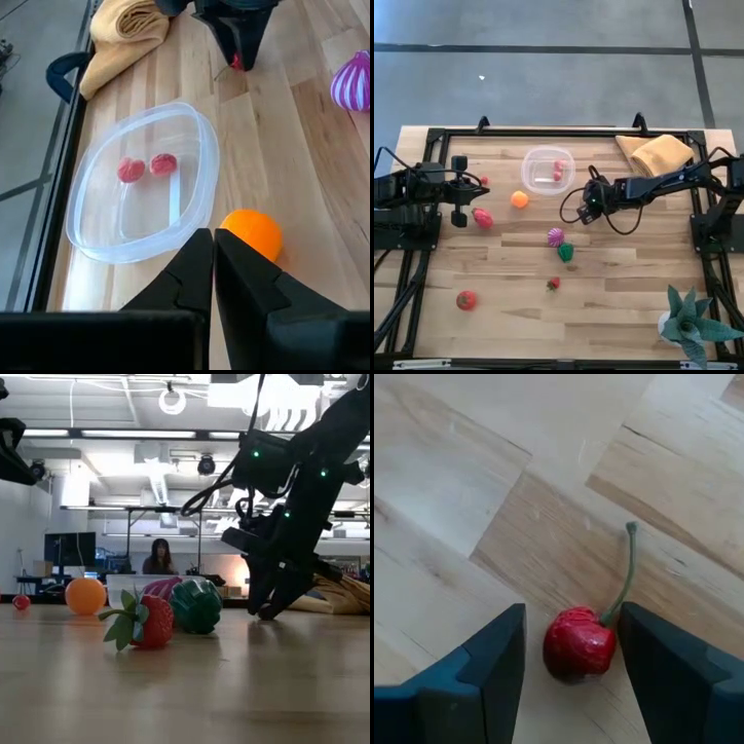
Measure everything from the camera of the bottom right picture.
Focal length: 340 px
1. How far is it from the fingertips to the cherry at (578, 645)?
1.0 cm
